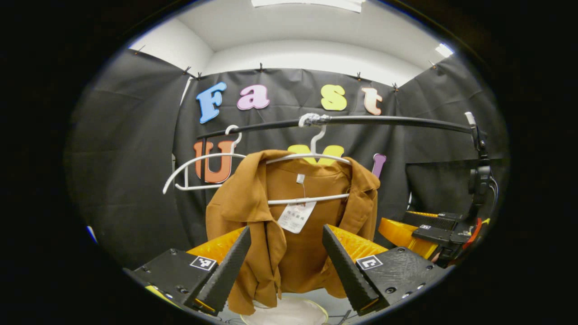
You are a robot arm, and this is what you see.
The z-distance from the camera to the spot at [294, 143] is 76.7 centimetres.
The camera's distance to the spot at [334, 148] is greater than its distance to the spot at [347, 120] by 49.8 centimetres.
Between the spot at [248, 77] and the spot at [257, 179], the nearer to the camera turns out to be the spot at [257, 179].
The camera is separated from the spot at [229, 225] by 19.7 centimetres.
The camera is separated from the spot at [384, 196] by 72.1 centimetres.
The vector from the spot at [229, 225] to the spot at [294, 143] has a length of 63.4 centimetres.
